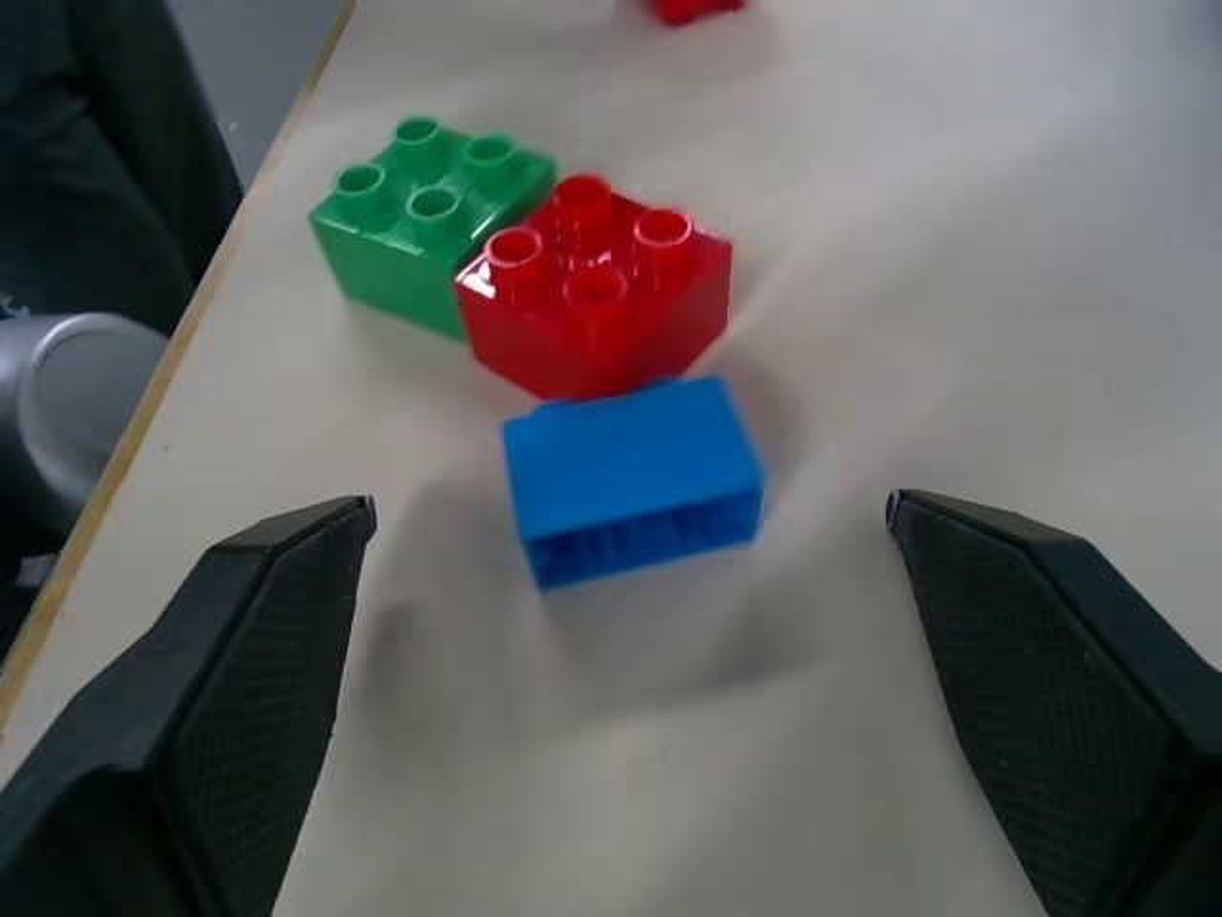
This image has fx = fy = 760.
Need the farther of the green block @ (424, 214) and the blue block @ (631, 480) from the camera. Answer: Probably the green block.
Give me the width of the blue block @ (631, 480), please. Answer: That'd be about 3.1 cm.
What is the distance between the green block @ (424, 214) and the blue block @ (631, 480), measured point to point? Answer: approx 6.0 cm
